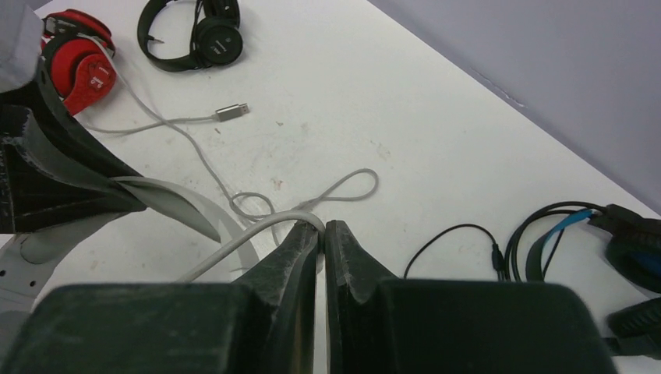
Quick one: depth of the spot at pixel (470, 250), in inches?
18.0
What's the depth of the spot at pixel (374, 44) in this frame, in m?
0.565
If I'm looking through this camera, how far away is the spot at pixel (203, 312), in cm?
3.2
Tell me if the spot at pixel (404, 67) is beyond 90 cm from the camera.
No.
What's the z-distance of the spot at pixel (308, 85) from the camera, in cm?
53.4
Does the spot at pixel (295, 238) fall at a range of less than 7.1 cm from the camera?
No.
